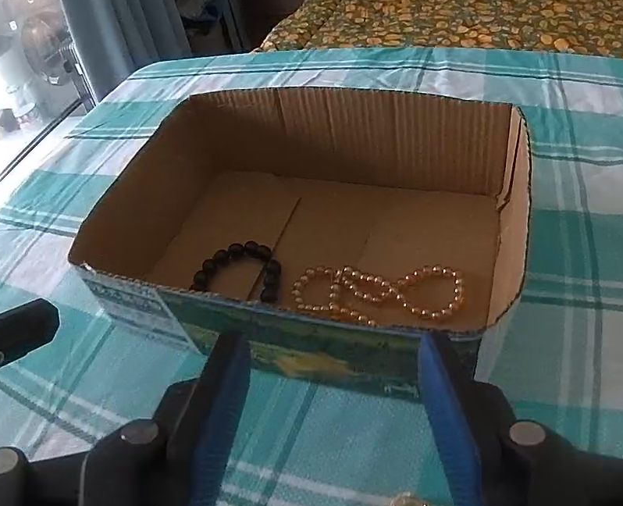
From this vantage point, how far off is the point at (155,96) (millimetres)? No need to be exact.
656mm

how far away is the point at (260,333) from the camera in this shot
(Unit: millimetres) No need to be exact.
268mm

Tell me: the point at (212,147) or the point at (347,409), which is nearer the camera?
The point at (347,409)

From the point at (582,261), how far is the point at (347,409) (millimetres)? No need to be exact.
204mm

